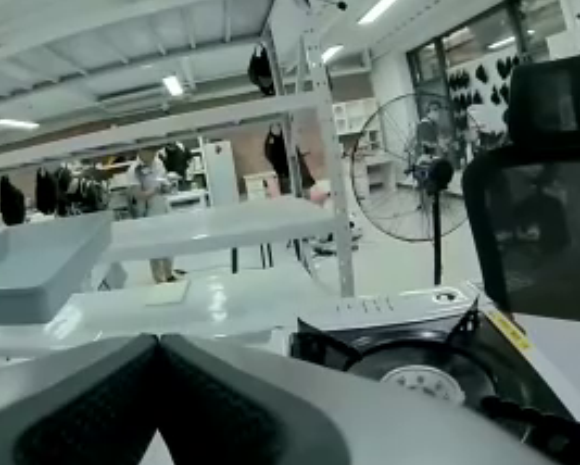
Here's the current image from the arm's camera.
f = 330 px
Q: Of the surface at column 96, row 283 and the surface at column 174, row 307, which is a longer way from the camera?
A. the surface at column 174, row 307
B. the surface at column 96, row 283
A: B
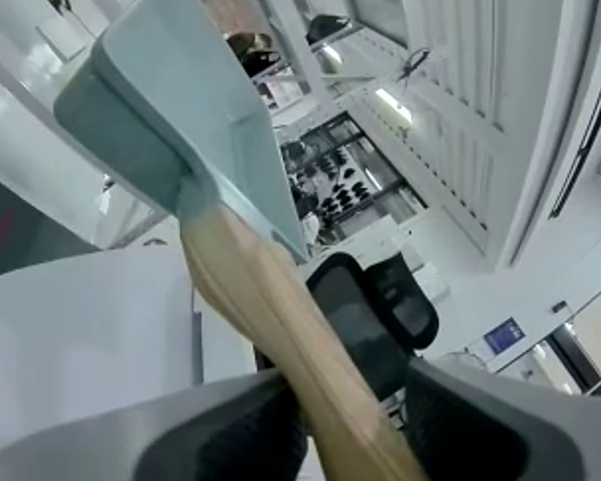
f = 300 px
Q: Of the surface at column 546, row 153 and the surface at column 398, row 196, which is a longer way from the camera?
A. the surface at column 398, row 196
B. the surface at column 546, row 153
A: A
